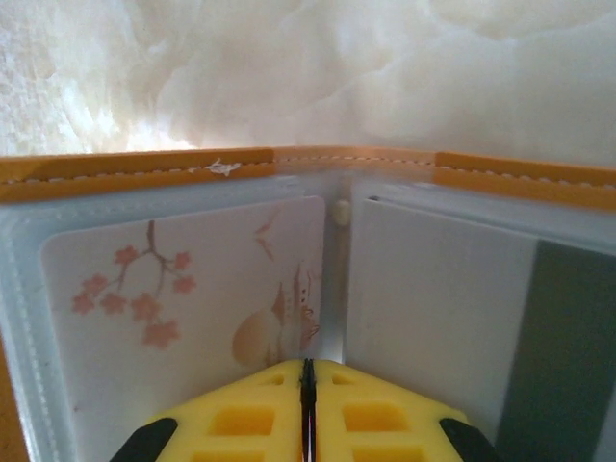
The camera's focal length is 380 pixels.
What is the range offset of pixel (116,60) behind pixel (354,326) (centimeters)?
7.2cm.

Pixel (174,276) is how far from the camera (centimeters)?
6.9cm.

Compared with pixel (287,333), is pixel (582,187) closer to the camera?
Yes.

Camera distance of pixel (523,102) (centimeters)?
6.7cm.

I want to know how far pixel (321,398) is from the camera. [centimeters]
7.0cm.

